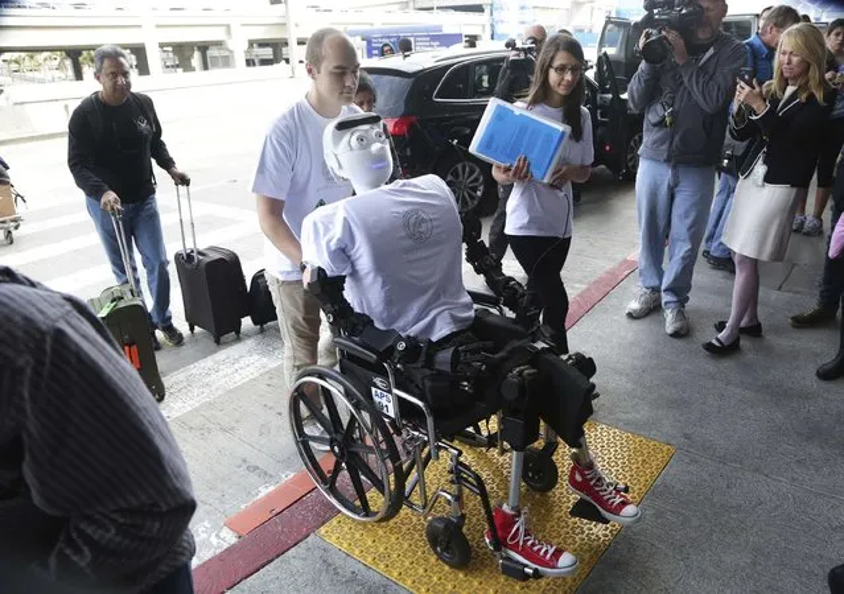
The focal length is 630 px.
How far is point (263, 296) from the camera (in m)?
3.961
